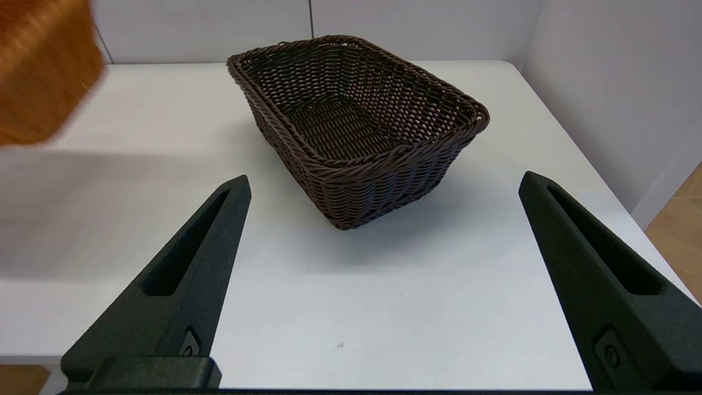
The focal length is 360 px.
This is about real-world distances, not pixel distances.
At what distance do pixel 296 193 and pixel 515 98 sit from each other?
0.40 meters

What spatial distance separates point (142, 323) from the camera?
6.9cm

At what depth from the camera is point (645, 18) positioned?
0.39 m

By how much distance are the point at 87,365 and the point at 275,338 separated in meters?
0.23

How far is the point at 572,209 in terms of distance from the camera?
0.329ft

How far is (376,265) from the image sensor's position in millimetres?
328

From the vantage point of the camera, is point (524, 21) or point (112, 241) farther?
point (524, 21)

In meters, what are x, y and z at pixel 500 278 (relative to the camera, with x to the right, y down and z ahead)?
(0.132, 0.071, 0.314)

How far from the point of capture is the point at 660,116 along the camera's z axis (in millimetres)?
367

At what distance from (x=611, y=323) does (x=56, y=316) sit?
38.1 cm

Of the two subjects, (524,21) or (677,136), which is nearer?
(677,136)

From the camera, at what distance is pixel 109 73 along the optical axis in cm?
68.6

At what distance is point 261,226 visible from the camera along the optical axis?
0.37 m

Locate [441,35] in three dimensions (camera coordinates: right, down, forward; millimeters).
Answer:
(169, -309, 663)

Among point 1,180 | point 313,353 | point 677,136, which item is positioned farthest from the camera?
point 1,180

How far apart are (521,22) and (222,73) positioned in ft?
1.85

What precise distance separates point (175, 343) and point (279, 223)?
304 mm

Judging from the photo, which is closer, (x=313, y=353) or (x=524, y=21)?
(x=313, y=353)

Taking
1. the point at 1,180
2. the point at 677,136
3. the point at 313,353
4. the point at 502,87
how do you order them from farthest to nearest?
the point at 502,87 → the point at 1,180 → the point at 677,136 → the point at 313,353

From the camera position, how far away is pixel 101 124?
21.27 inches

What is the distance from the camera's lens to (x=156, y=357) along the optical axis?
0.204ft

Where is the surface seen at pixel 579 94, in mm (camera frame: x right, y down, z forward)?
(329, -151, 507)

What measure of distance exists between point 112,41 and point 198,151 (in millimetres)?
410
